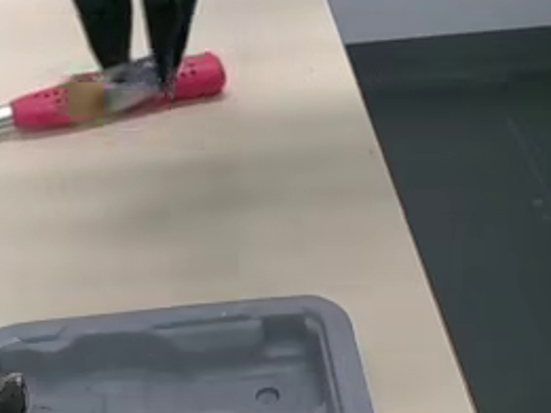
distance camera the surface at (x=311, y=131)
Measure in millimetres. ~371 mm
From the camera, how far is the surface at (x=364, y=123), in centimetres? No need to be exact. ~37 cm
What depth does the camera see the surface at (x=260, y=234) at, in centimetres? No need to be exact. ~32 cm
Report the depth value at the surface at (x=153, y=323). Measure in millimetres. ~260 mm
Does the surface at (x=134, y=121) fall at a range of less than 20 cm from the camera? no
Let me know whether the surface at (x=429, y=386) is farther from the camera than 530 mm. no
